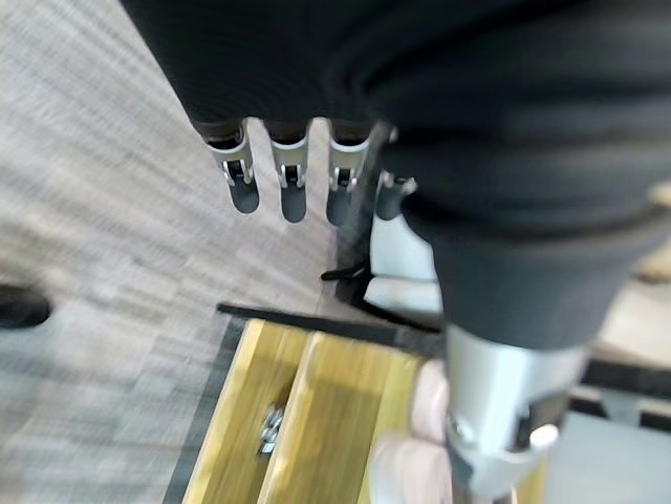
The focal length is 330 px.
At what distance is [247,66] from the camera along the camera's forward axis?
6.1 centimetres

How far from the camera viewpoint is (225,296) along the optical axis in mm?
677

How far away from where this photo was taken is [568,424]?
45.2cm

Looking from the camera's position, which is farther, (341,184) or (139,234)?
(139,234)

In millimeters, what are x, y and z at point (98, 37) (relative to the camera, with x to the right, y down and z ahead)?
(-389, -371, 514)

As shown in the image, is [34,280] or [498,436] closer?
[498,436]

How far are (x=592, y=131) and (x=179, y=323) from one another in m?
0.680

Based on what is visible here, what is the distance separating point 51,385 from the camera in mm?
495

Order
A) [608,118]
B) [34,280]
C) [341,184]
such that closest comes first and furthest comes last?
[608,118]
[341,184]
[34,280]

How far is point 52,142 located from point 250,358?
46.0 cm

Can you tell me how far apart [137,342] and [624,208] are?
2.205ft

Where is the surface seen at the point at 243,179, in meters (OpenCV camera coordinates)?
(-0.049, -0.045, 0.162)

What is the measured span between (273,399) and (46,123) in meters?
0.579

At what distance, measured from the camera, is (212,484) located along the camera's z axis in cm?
56.6

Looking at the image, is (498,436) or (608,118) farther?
(498,436)

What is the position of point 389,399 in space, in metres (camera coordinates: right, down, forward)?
(0.080, 0.220, 0.557)

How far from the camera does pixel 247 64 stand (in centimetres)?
6.0

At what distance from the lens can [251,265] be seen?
715 millimetres

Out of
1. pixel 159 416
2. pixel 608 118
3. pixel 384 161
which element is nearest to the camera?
pixel 608 118

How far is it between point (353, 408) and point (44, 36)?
0.729 metres

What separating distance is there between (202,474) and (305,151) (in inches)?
24.25

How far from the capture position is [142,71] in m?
0.559

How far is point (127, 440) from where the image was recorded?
56.5 cm
